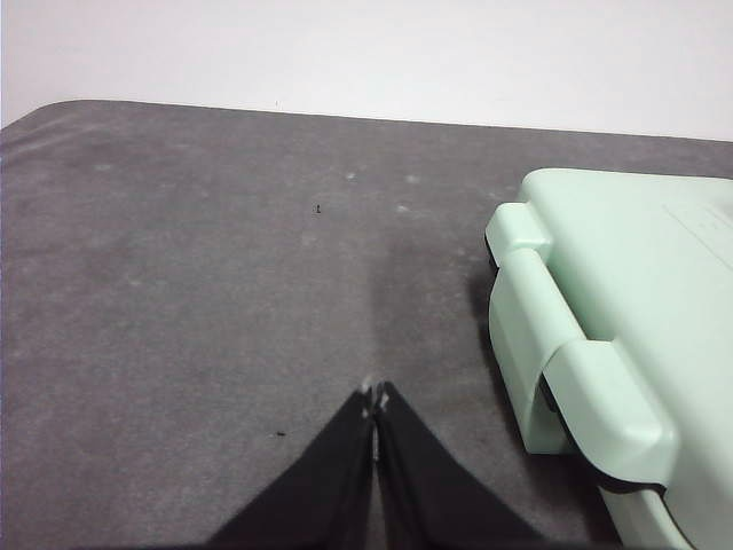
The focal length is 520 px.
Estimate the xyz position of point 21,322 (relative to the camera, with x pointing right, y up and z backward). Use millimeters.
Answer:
(-209, -28, -308)

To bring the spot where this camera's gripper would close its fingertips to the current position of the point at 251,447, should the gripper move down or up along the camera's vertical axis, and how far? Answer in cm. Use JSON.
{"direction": "down", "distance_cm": 5.2}

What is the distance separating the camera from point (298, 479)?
8.0cm

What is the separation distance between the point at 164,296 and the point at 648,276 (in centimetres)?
28.0

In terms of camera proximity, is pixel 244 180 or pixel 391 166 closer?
pixel 244 180

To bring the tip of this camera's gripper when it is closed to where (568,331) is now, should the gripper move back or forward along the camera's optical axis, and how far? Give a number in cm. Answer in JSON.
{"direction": "forward", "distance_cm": 9.6}

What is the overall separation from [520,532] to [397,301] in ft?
0.943

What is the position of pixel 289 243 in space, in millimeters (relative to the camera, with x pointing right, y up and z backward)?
(-67, 25, -406)

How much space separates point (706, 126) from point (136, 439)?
78.5 centimetres

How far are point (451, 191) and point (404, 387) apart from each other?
27.1cm

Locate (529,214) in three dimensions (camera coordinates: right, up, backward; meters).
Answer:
(0.088, 0.034, -0.295)

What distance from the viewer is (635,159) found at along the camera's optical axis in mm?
630

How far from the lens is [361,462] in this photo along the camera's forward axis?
0.308ft

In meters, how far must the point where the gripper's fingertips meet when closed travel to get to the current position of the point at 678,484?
0.114

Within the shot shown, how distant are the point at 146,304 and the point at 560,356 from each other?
0.825 ft

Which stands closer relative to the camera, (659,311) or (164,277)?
(659,311)

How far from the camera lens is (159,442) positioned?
24.8 centimetres

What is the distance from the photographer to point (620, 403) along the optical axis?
0.180 metres

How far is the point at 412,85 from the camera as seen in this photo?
26.30 inches

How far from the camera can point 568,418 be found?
0.195 meters

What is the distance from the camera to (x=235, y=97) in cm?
66.7

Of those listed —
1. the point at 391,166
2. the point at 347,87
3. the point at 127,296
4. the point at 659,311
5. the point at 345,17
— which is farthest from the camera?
the point at 347,87

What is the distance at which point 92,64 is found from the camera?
63.7 cm

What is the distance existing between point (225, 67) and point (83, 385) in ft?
1.605

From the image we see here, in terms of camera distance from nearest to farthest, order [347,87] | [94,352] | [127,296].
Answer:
[94,352], [127,296], [347,87]

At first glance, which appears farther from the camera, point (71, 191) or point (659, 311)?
point (71, 191)

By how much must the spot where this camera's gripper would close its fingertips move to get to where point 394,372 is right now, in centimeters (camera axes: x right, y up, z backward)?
(1.0, -2.6, -17.4)
